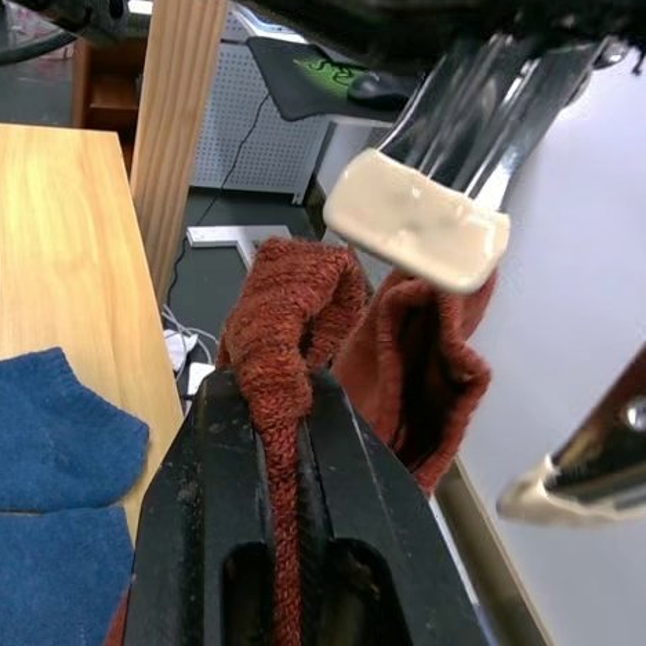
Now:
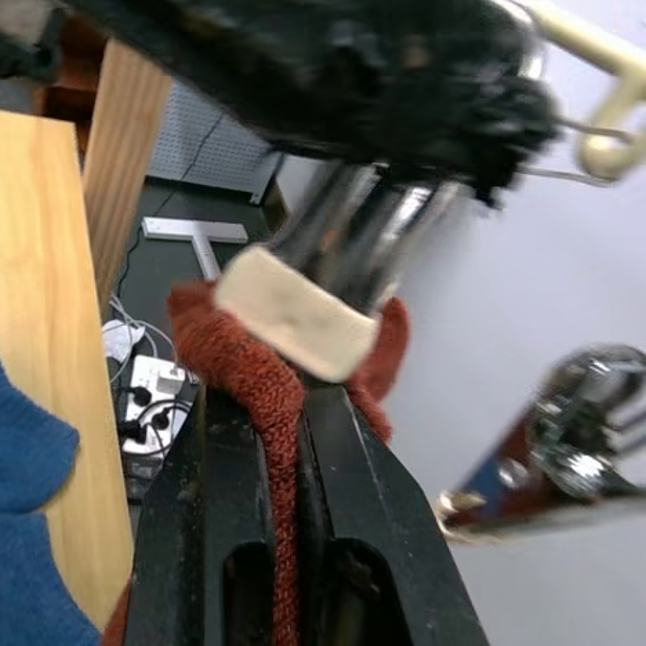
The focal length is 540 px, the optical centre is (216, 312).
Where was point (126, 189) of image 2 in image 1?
[173, 192]
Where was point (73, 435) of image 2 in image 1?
[143, 429]
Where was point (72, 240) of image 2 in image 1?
[126, 243]
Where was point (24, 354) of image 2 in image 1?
[89, 354]
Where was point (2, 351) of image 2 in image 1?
[67, 352]
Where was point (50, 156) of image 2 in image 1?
[98, 165]
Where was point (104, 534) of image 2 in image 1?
hidden
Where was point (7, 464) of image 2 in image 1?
[82, 460]
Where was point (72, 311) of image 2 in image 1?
[132, 310]
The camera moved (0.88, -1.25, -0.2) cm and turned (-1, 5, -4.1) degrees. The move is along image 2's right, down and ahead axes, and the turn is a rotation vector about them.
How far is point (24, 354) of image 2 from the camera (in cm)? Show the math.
Match in image 1: (89, 354)
Lens distortion: small
Without the rotation = (89, 354) rotated by (1, -5, 4.1) degrees = (36, 334)
Parallax in y = 334 - 354 = -20 px
Pixels from centre = 334 - 312 = 22 px
Depth = (focal length · move down - pixels from centre · move ahead) / parallax = (540 · (-1.25) - 22 · (-0.2)) / (-20) = (-675 - (-4.4)) / (-20) = -670.6 / (-20) = 33.5 cm
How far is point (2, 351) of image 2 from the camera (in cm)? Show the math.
Match in image 1: (67, 352)
Lens distortion: small
Without the rotation = (67, 352) rotated by (1, -5, 4.1) degrees = (13, 331)
Parallax in y = 331 - 351 = -20 px
Pixels from centre = 331 - 312 = 19 px
Depth = (focal length · move down - pixels from centre · move ahead) / parallax = (540 · (-1.25) - 19 · (-0.2)) / (-20) = (-675 - (-3.8)) / (-20) = -671.2 / (-20) = 33.6 cm
